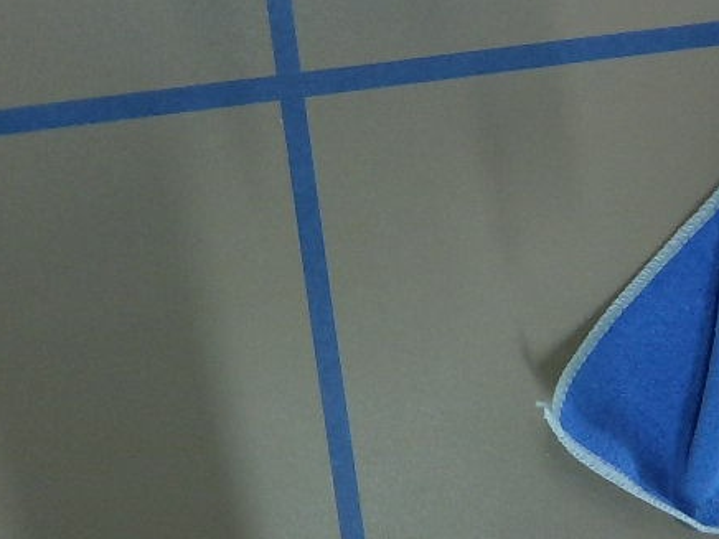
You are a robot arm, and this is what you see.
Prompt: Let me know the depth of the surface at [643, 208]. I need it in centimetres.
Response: 31.6 cm.

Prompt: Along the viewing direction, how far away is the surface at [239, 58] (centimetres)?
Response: Maybe 31.2 cm.

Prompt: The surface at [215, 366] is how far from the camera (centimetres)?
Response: Around 32.0 cm.

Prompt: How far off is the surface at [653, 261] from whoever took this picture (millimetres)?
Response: 316 mm or so.

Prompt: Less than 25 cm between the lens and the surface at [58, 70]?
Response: no

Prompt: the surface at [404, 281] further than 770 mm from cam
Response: no

